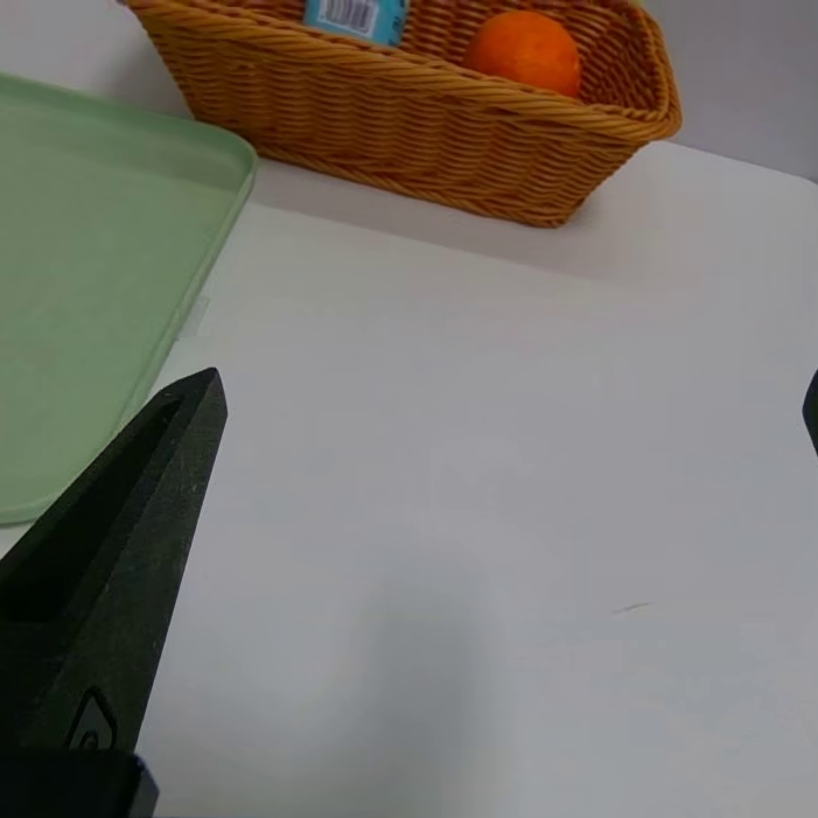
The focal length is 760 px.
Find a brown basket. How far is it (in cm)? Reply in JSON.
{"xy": [365, 112], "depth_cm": 39.7}
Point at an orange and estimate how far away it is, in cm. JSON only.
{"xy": [521, 50], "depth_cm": 42.8}
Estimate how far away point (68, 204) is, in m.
0.37
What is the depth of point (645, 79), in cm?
43.8
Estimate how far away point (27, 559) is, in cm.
8.5
